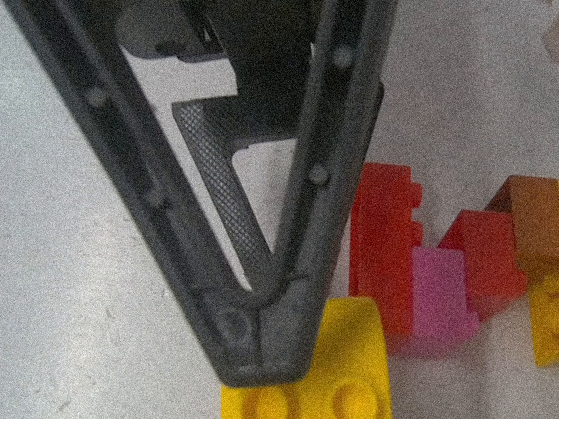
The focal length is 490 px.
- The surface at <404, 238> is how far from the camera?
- about 0.183m
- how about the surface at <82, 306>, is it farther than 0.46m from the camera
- no
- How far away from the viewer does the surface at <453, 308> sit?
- about 0.173m
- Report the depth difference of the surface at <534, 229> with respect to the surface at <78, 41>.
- about 0.116m
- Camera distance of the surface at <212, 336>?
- about 0.077m
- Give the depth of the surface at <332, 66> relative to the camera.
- about 0.076m
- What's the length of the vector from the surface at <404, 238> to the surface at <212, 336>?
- about 0.121m
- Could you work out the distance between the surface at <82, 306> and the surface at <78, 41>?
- about 0.145m
